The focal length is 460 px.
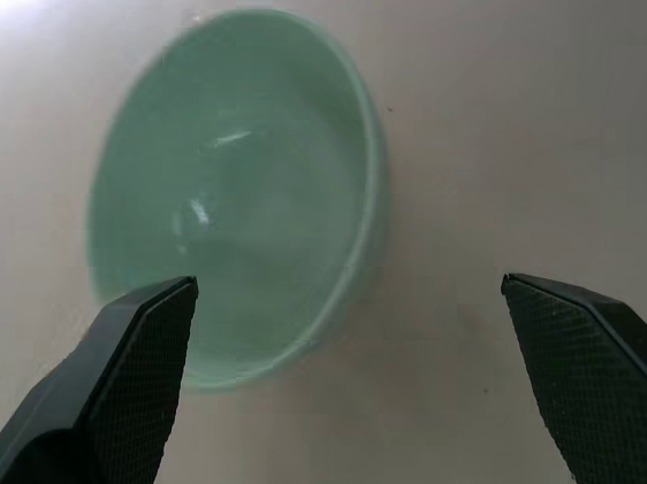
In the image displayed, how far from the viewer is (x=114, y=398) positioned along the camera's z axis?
6.1 cm

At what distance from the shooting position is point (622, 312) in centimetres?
7.3

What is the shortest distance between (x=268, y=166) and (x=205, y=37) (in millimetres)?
54

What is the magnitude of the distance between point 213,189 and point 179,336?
0.12 m

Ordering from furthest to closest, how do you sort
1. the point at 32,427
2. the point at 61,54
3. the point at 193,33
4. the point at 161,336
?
1. the point at 61,54
2. the point at 193,33
3. the point at 161,336
4. the point at 32,427

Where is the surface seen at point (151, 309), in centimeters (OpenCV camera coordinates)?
(-2.9, 1.1, 7.5)

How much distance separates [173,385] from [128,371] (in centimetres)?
2.1

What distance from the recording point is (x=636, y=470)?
0.209 ft

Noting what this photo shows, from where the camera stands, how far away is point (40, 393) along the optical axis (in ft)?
0.19

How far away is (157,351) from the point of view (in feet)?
0.25

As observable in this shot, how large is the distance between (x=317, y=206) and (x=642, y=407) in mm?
131

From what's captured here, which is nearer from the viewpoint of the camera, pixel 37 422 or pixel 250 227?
pixel 37 422

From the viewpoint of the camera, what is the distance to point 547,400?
88mm

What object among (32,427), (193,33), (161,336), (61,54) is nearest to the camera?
(32,427)

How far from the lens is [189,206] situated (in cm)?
19.7

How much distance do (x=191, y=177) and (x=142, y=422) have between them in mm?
143

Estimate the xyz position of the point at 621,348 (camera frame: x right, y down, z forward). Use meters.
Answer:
(0.043, 0.016, 0.067)

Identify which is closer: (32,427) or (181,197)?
(32,427)

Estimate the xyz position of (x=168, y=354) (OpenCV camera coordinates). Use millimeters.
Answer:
(-28, 21, 82)

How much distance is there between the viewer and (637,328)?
0.07 m

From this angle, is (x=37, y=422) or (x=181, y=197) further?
(x=181, y=197)

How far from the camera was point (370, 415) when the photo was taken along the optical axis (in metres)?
0.15

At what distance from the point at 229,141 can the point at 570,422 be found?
0.16 metres
